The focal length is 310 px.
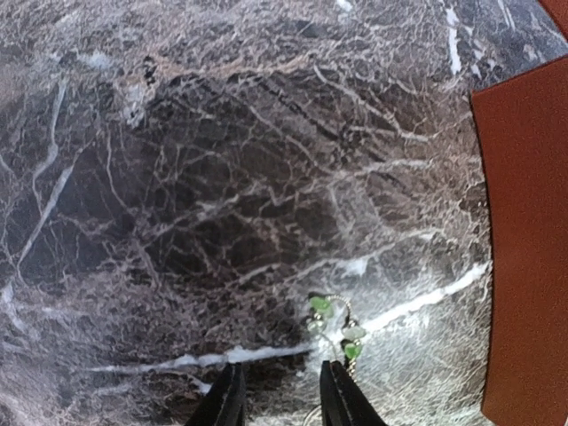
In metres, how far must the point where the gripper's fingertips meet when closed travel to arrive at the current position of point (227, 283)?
0.037

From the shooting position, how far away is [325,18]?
100 millimetres

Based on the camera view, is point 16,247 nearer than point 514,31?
Yes

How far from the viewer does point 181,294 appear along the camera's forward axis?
96 millimetres

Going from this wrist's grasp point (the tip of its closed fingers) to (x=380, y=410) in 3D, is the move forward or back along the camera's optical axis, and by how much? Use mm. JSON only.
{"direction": "forward", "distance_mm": 18}

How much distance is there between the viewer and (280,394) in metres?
0.103

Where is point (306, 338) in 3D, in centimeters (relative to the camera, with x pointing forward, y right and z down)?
(10.3, 1.1, 4.5)

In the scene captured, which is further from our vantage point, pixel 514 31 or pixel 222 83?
pixel 514 31

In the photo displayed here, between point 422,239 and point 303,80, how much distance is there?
0.243 feet

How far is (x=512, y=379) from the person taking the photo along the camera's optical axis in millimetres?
99

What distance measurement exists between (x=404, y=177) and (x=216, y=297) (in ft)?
0.264

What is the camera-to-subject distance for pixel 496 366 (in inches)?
4.40

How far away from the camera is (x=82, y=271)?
3.57 inches

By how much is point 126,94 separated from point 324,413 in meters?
0.128

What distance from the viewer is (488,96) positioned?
0.099m

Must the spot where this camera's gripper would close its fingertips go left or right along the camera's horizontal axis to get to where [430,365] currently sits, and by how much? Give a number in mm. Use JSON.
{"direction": "right", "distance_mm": 67}

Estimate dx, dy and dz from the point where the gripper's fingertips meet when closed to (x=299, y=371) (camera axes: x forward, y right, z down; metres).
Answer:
(0.011, 0.006, 0.005)

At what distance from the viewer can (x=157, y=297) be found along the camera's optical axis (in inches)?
3.74

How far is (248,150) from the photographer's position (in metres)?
0.098

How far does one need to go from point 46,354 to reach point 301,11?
168 mm

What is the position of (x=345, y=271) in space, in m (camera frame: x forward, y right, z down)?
(0.104, 0.024, 0.020)

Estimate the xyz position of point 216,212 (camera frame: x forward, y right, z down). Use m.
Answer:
(0.097, -0.019, 0.000)

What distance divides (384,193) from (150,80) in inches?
3.63

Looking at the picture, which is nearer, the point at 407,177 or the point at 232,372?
the point at 232,372

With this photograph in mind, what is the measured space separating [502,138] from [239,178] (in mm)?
106
